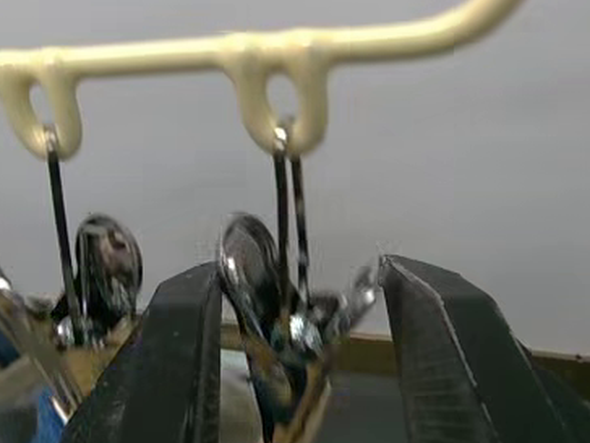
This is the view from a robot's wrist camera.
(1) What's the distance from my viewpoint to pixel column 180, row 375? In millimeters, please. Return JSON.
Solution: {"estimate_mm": 70}
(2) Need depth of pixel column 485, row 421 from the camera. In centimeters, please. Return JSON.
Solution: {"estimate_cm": 6.6}
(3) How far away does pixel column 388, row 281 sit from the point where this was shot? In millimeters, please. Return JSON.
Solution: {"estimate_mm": 105}
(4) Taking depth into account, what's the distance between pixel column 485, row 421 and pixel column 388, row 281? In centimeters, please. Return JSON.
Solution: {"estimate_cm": 4.0}
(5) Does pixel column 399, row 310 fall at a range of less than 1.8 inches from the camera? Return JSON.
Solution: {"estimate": false}
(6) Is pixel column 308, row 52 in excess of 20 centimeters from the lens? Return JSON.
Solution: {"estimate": false}
